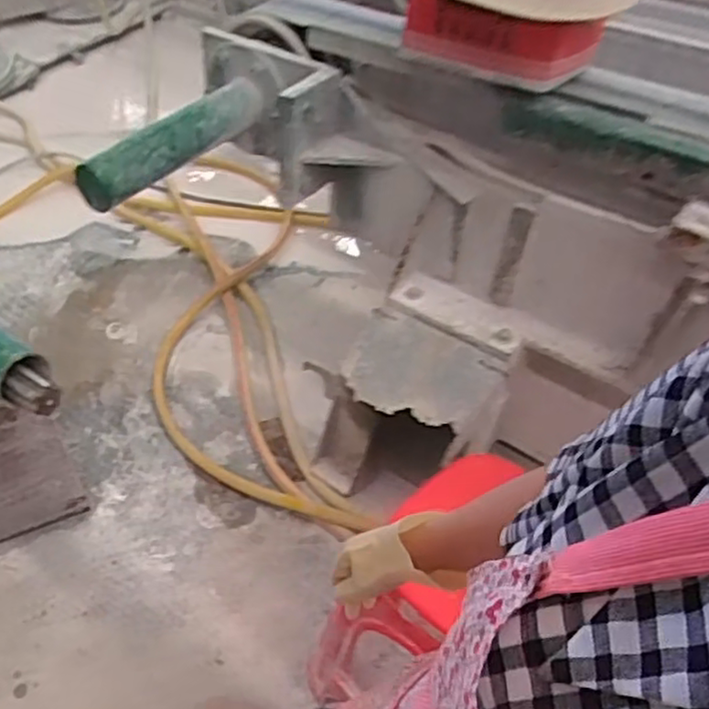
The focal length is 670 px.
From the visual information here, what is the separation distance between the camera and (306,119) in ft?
4.388

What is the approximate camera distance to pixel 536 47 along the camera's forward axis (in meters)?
1.170

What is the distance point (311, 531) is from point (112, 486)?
492mm

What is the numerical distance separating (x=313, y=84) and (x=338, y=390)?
0.581m

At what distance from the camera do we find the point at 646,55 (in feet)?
4.496

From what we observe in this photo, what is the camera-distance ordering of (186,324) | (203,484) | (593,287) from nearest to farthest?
1. (593,287)
2. (203,484)
3. (186,324)

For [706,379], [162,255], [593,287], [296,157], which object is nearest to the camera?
[706,379]

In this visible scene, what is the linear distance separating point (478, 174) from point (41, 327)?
1.292 meters

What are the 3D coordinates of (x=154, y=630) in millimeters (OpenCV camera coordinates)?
(-412, 563, 1251)

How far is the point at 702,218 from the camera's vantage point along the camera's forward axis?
3.536 feet

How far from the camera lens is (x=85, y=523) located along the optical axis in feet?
4.632

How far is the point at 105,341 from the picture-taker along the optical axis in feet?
6.225

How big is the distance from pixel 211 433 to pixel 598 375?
0.882 metres

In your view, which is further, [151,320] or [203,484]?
[151,320]

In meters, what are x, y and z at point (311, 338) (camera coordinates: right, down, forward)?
(-0.137, -0.032, 1.858)

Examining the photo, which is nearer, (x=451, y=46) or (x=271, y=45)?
(x=451, y=46)

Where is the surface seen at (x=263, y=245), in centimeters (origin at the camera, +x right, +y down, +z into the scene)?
(-31.8, -33.2, 220.5)

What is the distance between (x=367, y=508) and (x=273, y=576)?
260mm

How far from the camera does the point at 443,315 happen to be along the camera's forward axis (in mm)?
1410

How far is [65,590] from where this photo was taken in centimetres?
129.9

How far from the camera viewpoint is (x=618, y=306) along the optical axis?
47.67 inches

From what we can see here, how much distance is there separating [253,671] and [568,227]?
0.981 meters

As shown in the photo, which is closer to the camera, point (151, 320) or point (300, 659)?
point (300, 659)
